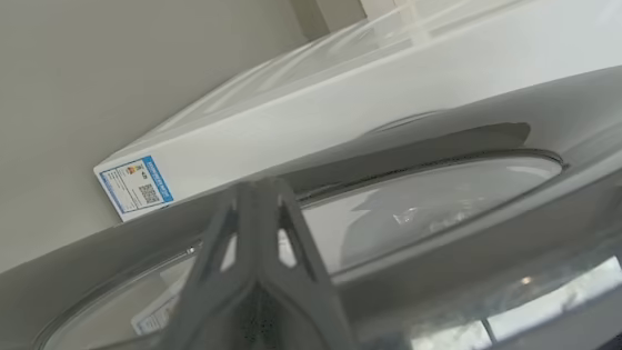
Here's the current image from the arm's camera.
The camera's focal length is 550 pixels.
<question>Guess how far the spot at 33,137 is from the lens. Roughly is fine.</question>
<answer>64 centimeters</answer>
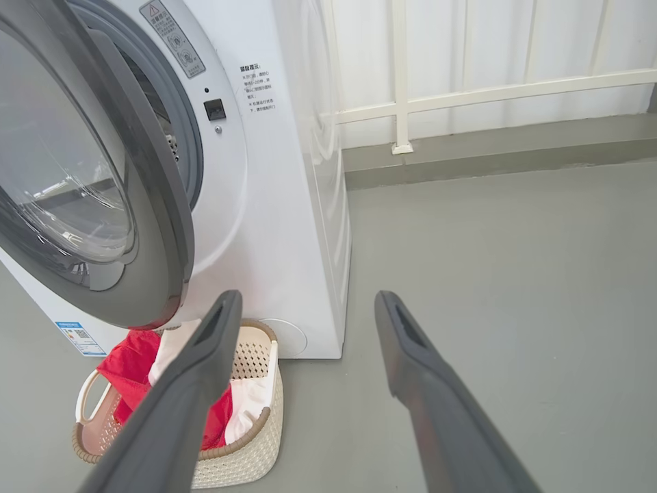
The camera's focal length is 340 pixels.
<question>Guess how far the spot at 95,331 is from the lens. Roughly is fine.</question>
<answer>61 centimeters</answer>
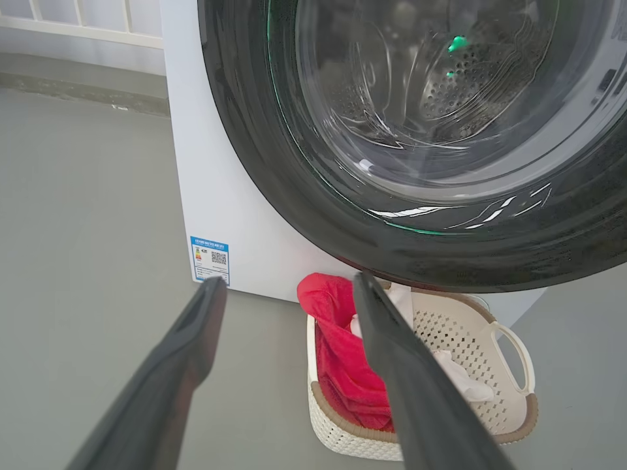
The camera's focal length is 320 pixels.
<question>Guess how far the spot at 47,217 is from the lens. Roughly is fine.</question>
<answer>64 centimeters</answer>
